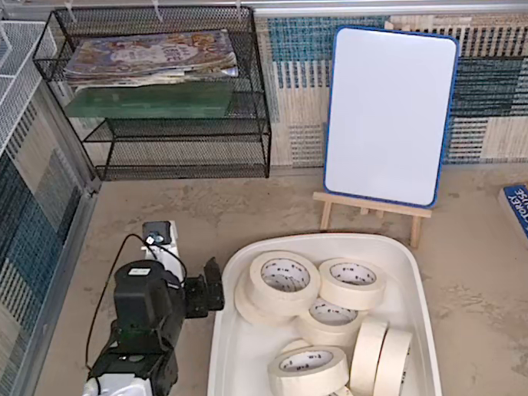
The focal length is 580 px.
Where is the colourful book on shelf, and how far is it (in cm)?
(169, 54), 87.8 cm
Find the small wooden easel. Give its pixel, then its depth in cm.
(417, 213), 105.7 cm
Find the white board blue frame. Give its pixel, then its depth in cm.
(392, 94), 97.9 cm
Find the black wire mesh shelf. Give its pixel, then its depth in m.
(180, 93), 1.060 m
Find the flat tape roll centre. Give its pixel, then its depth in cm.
(318, 370), 81.7 cm
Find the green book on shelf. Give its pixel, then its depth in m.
(88, 100), 1.047 m
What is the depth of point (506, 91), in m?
1.151
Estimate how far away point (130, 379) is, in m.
0.608
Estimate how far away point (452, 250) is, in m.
1.116
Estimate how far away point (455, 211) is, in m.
1.184
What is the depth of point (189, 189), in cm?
121.4
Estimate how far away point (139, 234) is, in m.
0.751
